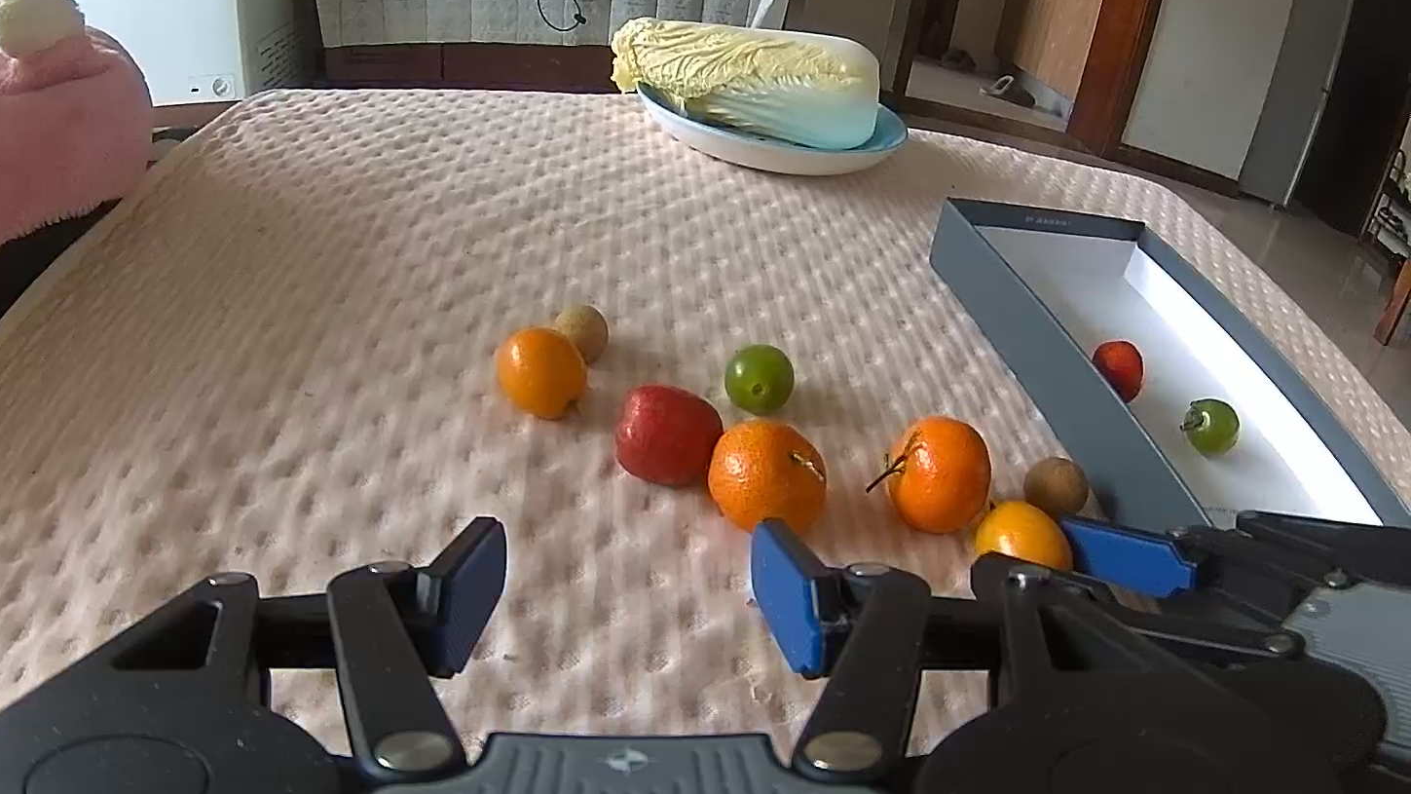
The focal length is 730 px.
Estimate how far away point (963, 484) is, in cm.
22.0
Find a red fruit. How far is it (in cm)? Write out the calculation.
Position in the image: (667, 433)
Edges: (619, 420), (712, 451)
Span in the image = √((712 − 619)² + (451 − 420)²) = 98 px
Physical span ≈ 3.2 cm
Depth = focal length × physical span / span in the image = 730 × 3.2 / 98 = 23.8 cm
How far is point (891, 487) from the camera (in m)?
0.239
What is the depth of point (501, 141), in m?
0.475
